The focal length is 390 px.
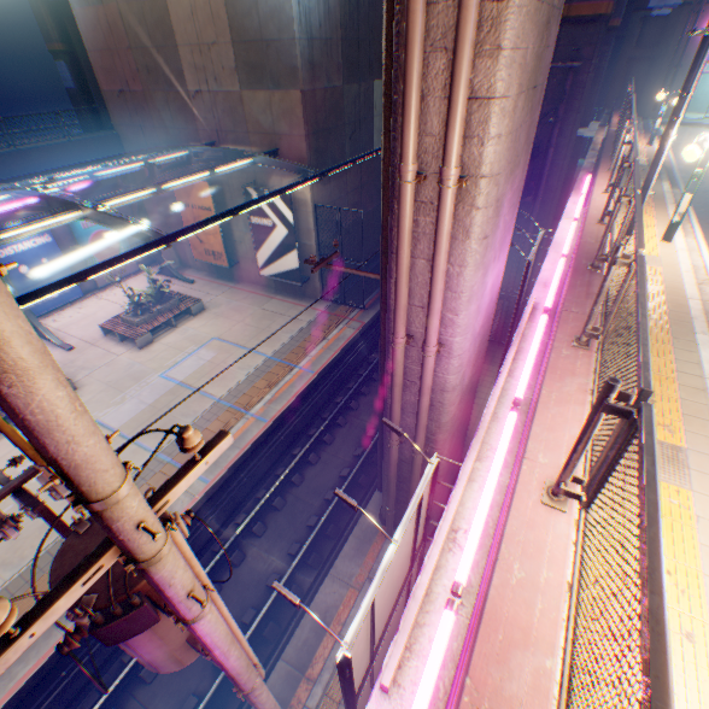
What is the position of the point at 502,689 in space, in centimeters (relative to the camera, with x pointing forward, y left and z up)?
(225, -89, -201)

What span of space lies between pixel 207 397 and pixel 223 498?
4204 millimetres

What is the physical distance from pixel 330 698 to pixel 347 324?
1385 centimetres

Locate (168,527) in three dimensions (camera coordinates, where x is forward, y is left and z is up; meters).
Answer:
(2.10, 1.03, -0.96)

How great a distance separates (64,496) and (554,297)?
8.87 metres

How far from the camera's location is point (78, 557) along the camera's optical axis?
2.85 m

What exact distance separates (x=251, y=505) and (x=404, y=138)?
11.5 m

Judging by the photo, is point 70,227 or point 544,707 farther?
point 70,227

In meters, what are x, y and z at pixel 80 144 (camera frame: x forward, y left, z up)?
(19.46, 13.59, 10.38)

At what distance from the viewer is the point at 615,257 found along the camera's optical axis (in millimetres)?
4252

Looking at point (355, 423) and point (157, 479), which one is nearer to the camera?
point (157, 479)

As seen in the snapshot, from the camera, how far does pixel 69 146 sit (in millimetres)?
19076

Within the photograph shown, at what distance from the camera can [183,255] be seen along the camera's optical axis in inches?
942

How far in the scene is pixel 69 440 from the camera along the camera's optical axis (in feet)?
4.66

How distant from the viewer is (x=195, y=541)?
36.9 feet

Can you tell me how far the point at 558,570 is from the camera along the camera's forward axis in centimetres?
278

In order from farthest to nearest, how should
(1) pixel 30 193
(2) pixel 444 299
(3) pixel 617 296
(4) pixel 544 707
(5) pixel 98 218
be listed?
1. (1) pixel 30 193
2. (5) pixel 98 218
3. (2) pixel 444 299
4. (3) pixel 617 296
5. (4) pixel 544 707

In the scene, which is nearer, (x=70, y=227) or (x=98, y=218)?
(x=98, y=218)

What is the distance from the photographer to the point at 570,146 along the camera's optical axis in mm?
16276

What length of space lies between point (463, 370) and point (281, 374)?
398 inches

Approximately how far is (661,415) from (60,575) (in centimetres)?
691

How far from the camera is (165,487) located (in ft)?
7.43

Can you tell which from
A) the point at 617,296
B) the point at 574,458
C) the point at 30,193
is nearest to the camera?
the point at 574,458
